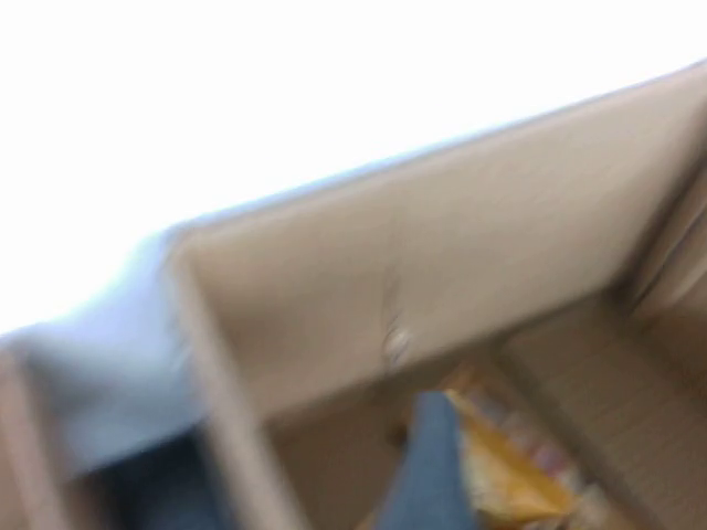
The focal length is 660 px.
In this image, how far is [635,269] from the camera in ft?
1.290

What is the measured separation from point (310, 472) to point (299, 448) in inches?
0.55

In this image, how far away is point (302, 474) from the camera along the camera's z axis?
355 millimetres

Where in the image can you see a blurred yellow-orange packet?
(508, 476)

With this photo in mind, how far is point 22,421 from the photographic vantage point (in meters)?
0.223

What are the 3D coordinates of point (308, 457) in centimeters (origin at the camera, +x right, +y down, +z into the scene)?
(-2.2, 9.9, 36.0)

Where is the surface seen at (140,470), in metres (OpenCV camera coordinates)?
(-0.111, 0.105, 0.359)

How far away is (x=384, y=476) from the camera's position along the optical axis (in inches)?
14.23

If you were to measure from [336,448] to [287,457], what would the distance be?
27mm

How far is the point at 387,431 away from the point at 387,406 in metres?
0.014

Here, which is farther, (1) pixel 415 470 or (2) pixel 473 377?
(2) pixel 473 377

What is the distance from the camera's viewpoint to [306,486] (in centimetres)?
35.2

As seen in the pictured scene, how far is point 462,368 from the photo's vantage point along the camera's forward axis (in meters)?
0.395

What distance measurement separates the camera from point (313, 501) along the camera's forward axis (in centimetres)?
34.7

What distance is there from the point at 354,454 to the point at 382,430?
22mm

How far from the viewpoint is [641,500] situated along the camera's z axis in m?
0.350
